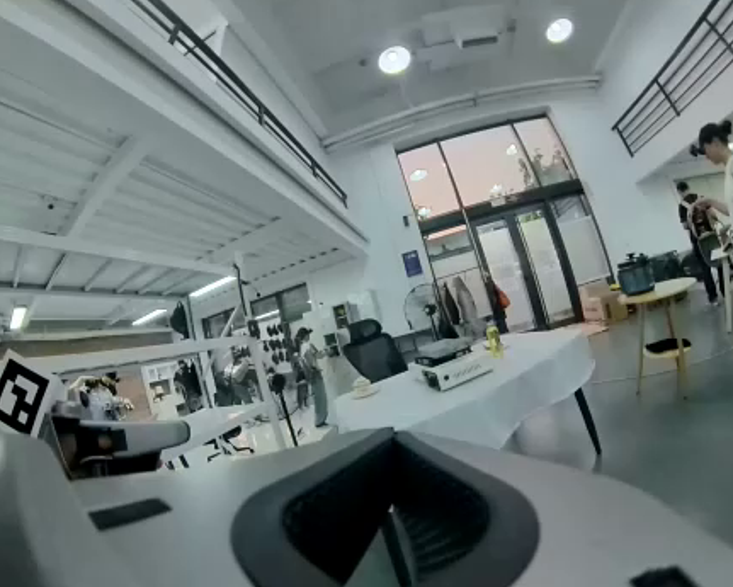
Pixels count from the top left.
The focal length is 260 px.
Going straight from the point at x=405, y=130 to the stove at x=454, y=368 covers 5.43 meters.
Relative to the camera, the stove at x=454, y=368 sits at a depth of 0.92 meters.
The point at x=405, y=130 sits 4.82 meters from the camera.
